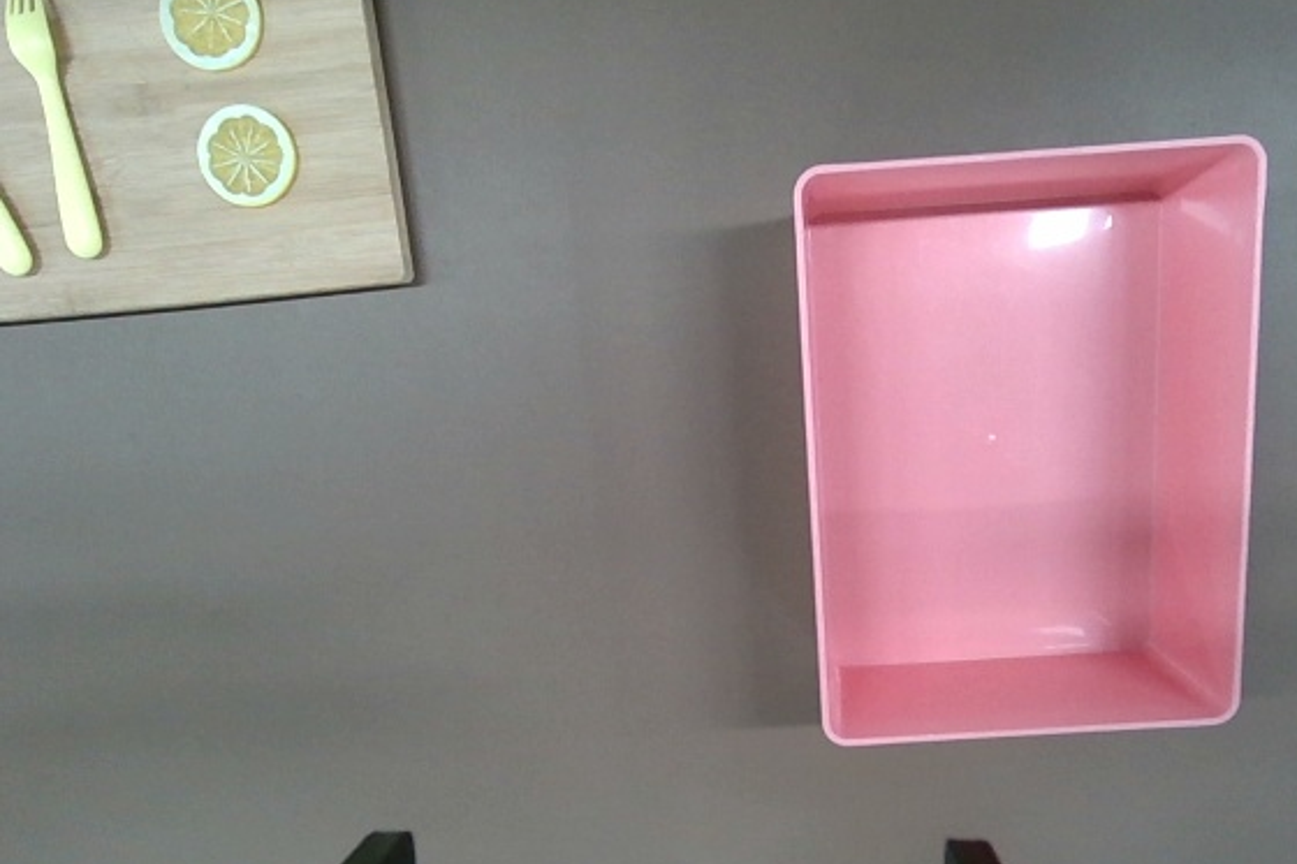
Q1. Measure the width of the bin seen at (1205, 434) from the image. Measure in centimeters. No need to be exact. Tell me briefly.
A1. Edge to edge, the bin seen at (1205, 434) spans 26 cm.

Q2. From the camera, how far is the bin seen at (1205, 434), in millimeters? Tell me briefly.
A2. Looking through the camera, the bin seen at (1205, 434) is about 529 mm away.

